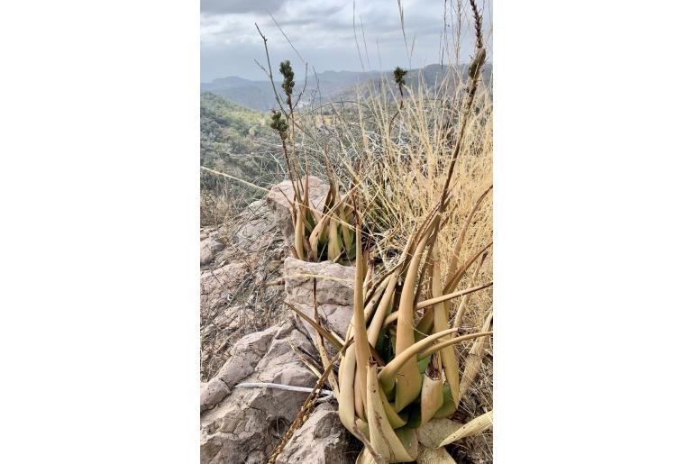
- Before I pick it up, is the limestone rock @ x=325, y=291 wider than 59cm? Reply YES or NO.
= NO
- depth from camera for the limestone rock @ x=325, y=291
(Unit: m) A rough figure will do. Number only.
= 4.23
